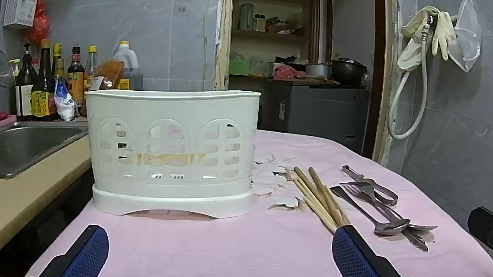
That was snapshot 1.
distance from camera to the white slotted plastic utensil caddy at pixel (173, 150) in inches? About 9.9 in.
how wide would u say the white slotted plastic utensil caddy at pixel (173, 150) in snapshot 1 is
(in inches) About 4.6 in.
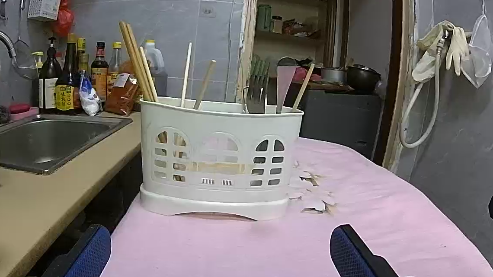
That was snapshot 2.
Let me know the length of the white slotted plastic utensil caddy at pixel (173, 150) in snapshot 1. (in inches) About 6.9 in.
